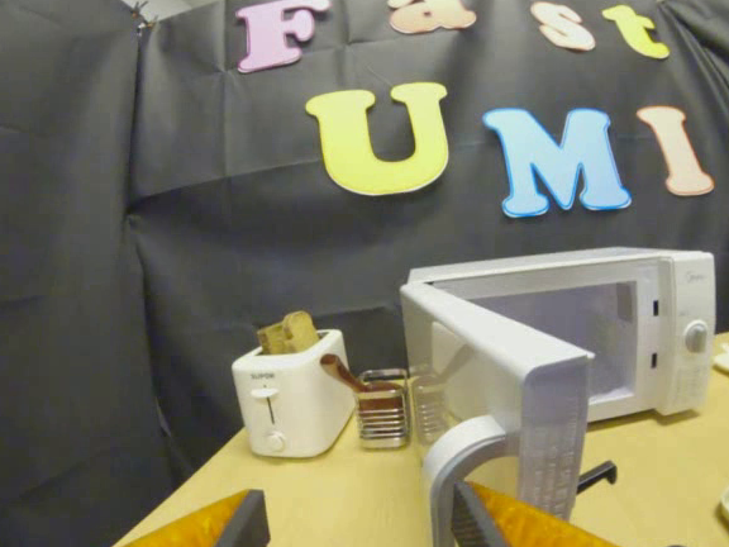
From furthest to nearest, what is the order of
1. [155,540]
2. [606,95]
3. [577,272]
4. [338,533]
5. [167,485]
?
[606,95], [167,485], [577,272], [338,533], [155,540]

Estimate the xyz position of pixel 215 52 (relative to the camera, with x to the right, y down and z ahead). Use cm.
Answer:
(-41.7, -74.3, 95.8)

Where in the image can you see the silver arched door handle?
(444,532)

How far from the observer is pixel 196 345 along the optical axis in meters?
0.893

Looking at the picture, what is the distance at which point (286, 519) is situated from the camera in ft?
1.211

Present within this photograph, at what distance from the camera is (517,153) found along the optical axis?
3.017ft

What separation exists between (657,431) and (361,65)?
3.614ft

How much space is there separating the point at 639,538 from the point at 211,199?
3.388 feet

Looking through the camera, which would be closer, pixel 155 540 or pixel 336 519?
pixel 155 540

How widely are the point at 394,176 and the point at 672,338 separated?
0.699 m

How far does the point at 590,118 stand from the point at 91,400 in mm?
1423

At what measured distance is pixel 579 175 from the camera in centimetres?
90.5

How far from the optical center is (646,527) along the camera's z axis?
0.245 m

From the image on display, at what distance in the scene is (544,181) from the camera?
914mm

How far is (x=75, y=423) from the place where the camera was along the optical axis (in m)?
0.600

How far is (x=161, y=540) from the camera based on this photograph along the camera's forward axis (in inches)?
3.38

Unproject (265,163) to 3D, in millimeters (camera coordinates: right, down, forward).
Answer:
(-234, -301, 918)

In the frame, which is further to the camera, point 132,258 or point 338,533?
point 132,258
